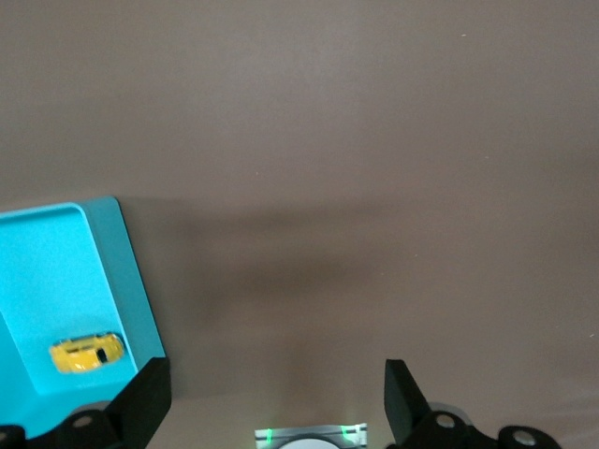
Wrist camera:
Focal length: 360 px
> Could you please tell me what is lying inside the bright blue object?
A yellow toy car
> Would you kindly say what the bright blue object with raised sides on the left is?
A bin or tray
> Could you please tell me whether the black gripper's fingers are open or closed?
The gripper's fingers are open.
> What's the length of the vector from the yellow beetle car at (87, 354) to the spot at pixel (542, 396)?
758mm
